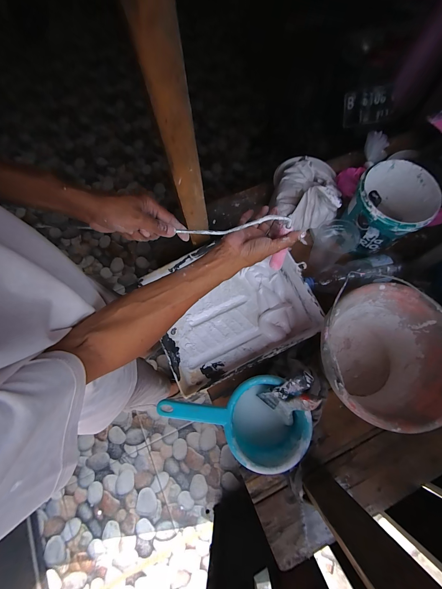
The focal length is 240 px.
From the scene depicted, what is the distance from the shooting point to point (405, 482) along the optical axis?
459 millimetres

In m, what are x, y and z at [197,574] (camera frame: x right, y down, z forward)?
(-0.100, 1.224, 1.020)

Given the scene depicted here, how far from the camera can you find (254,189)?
70.5 cm

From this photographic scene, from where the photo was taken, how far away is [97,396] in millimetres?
412

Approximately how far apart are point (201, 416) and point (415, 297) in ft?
1.437

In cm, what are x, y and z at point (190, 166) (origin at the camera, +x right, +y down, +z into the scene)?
(-4.4, -19.6, 38.4)

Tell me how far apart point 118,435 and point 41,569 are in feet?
1.844

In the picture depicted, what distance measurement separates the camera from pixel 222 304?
1.895 feet

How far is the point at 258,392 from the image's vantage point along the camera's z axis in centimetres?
47.6

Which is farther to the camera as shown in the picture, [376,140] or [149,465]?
[149,465]

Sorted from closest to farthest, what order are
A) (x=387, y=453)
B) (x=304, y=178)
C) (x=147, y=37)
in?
(x=147, y=37) → (x=387, y=453) → (x=304, y=178)

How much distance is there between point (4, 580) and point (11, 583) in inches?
1.28

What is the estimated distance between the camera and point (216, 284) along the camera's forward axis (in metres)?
0.369

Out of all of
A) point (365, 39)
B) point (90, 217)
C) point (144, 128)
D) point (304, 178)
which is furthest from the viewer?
point (144, 128)

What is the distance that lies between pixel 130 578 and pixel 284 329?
134.2cm

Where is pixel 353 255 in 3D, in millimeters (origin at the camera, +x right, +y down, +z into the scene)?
(351, -100, 615)

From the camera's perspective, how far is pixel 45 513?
108.6cm

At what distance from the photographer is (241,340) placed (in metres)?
0.552

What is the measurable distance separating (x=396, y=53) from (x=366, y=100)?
0.144m

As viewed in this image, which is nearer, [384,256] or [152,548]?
[384,256]

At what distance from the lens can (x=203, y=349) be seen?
0.551m

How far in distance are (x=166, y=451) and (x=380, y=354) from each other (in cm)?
106.5

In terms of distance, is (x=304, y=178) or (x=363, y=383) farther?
(x=304, y=178)
